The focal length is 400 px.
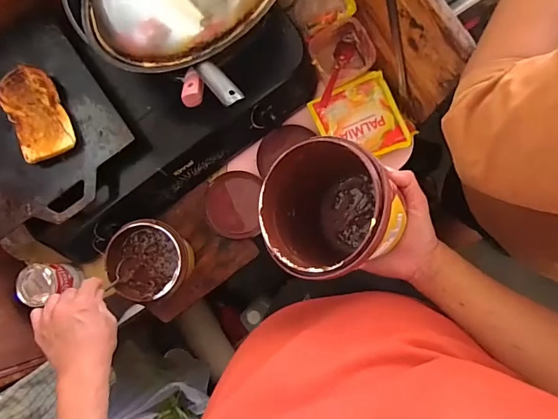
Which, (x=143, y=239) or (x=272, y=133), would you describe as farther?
(x=272, y=133)

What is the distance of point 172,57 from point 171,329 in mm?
950

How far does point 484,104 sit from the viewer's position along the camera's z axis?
0.40 meters

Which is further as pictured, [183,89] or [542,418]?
[183,89]

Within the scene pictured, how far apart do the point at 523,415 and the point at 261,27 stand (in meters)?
0.62

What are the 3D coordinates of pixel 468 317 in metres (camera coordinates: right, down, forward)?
(0.199, 0.114, 0.432)

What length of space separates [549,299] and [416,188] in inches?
51.62

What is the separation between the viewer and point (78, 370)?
1.425 ft

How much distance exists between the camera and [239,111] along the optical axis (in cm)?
68.5

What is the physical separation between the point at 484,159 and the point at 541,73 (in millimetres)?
81

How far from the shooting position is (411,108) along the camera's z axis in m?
0.72

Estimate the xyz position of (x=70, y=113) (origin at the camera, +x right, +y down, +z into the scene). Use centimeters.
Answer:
(-34.1, -15.6, 64.0)

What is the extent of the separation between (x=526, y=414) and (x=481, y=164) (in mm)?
231

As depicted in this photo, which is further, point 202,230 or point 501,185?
point 202,230

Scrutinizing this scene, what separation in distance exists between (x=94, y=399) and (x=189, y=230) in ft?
1.21

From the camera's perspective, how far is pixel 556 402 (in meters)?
0.24

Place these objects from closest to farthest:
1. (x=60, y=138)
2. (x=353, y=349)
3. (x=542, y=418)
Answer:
(x=542, y=418) → (x=353, y=349) → (x=60, y=138)

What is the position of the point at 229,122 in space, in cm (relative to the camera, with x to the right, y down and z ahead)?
(-8.6, -14.7, 68.8)

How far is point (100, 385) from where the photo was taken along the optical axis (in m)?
0.45

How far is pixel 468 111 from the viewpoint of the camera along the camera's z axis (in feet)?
1.35

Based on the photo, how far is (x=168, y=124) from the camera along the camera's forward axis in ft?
2.26

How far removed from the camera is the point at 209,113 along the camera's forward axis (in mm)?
663

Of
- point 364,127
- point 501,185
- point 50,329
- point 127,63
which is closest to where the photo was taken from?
point 501,185
